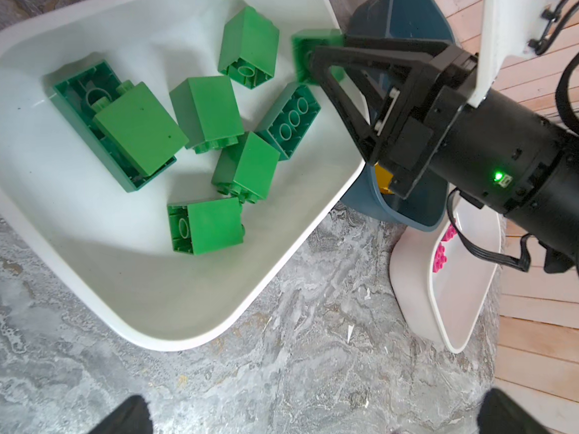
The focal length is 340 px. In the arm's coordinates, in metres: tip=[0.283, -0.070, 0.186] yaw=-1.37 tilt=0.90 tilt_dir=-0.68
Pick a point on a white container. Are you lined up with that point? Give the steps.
White container: at (164, 330)
Where the gripper would land if lowered straight down: (159, 335)
Error right in the picture: about 0.007 m
Error up in the picture: about 0.000 m
Picture right, in the arm's axes = (cos(yaw), sin(yaw)) = (cos(-1.37), sin(-1.37)) = (0.199, -0.980)
Picture up, in the arm's axes = (-sin(yaw), cos(yaw)) = (0.980, 0.199)
Move = error right * picture right + error up * picture up = 0.007 * (0.199, -0.980) + 0.000 * (0.980, 0.199) = (0.001, -0.007) m
New position = tip + move = (0.283, -0.070) + (0.001, -0.007) = (0.284, -0.077) m
Length of the move = sqrt(0.001^2 + (-0.007)^2) = 0.007 m
Lined up (within 0.02 m)? 0.007 < 0.02, so yes
